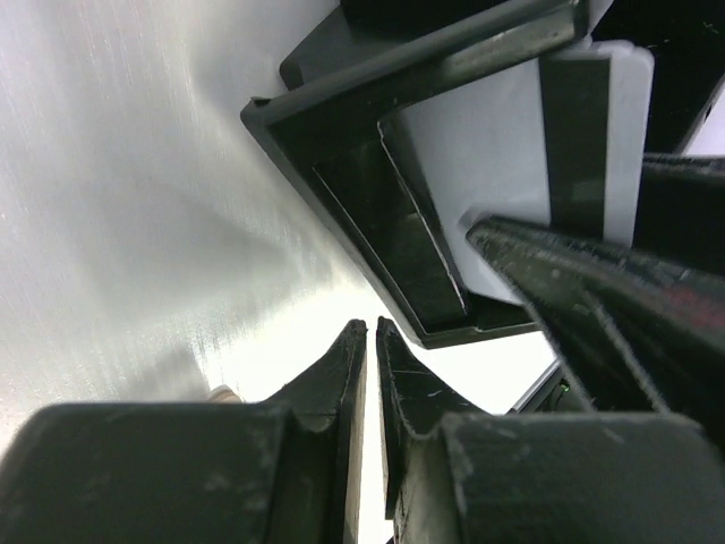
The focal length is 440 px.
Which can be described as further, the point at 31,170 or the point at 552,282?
the point at 552,282

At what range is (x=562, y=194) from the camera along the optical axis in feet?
0.354

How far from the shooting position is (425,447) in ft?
0.141

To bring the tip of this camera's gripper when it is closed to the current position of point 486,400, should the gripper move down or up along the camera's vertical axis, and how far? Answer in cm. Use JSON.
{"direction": "down", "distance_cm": 8.4}

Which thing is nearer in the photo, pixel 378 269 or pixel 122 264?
pixel 122 264

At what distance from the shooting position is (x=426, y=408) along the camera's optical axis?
75 mm

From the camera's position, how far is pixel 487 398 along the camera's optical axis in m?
0.355

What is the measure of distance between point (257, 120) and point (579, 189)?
3.03 inches

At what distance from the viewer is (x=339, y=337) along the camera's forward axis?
124 mm

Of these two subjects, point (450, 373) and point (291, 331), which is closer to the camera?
point (291, 331)

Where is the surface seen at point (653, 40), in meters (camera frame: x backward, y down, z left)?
(-0.177, -0.094, -0.115)

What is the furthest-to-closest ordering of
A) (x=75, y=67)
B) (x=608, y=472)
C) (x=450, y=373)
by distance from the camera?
1. (x=450, y=373)
2. (x=75, y=67)
3. (x=608, y=472)

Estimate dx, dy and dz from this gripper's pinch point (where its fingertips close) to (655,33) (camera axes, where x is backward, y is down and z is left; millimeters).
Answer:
(-26, -115, -114)

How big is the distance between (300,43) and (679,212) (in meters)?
0.113

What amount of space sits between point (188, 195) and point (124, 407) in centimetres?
9.3

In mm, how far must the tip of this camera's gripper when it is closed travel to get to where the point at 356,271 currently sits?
36

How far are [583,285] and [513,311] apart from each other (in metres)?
0.050

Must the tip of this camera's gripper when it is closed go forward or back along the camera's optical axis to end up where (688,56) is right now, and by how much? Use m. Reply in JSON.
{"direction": "forward", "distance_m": 0.024}

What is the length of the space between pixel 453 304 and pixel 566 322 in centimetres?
4.0

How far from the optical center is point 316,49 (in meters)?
0.117

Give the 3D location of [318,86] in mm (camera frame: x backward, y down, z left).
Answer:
(-91, -38, 10)

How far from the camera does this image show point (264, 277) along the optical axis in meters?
0.145

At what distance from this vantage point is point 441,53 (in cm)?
8.2

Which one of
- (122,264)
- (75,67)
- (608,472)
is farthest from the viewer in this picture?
(122,264)

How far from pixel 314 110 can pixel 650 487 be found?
8.4 centimetres

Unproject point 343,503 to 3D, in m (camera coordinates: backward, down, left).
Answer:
(-0.068, 0.036, 0.004)

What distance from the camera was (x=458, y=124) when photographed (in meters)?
0.096
